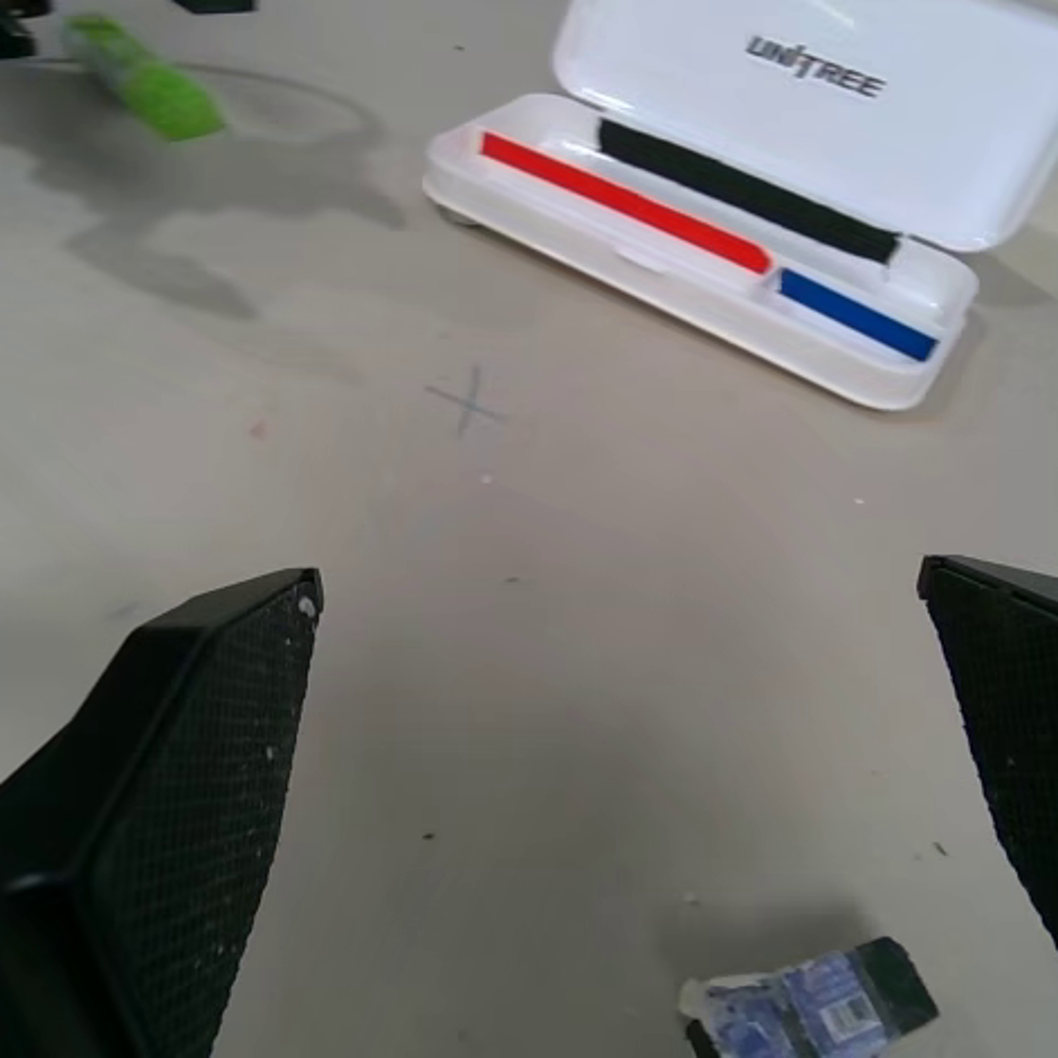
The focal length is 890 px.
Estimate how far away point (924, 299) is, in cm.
33.0
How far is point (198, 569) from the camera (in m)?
0.217
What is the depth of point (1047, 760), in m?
0.077
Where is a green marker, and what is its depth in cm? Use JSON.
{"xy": [147, 81], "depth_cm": 33.7}
